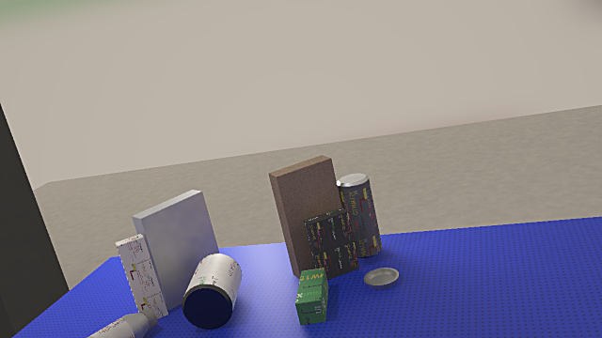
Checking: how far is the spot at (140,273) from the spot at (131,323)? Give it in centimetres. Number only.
8

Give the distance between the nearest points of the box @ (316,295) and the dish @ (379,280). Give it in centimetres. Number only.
6

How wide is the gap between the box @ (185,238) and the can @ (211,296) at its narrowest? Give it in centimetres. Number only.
2

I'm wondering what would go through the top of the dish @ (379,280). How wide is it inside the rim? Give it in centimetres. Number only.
5

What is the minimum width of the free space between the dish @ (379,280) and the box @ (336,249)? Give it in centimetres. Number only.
4

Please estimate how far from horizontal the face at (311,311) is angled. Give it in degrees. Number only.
90

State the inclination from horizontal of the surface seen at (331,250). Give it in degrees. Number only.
90

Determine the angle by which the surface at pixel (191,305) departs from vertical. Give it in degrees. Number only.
0

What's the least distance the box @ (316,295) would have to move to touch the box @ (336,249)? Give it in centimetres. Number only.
2

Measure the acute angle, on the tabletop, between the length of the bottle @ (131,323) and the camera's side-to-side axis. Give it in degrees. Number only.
47

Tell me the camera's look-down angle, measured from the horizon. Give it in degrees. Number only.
16

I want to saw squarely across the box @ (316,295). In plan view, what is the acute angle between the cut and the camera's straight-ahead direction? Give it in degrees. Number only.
85

